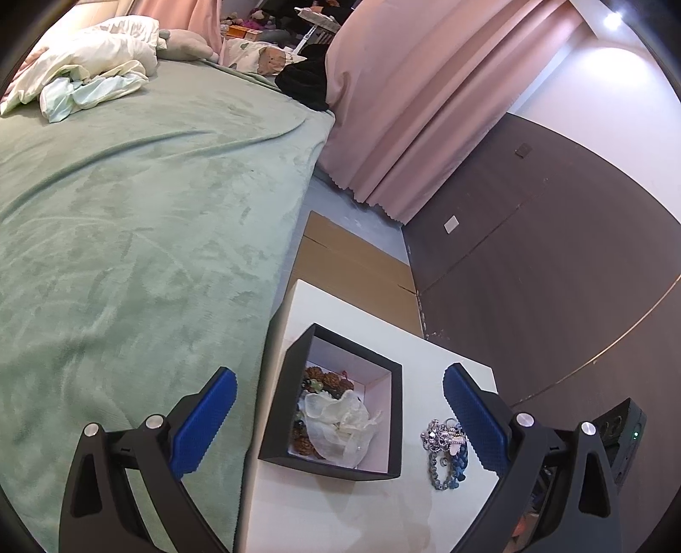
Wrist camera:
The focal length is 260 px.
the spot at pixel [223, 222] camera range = 31.7 centimeters
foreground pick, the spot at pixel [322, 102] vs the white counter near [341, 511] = the white counter near [341, 511]
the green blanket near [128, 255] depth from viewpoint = 20.4 centimeters
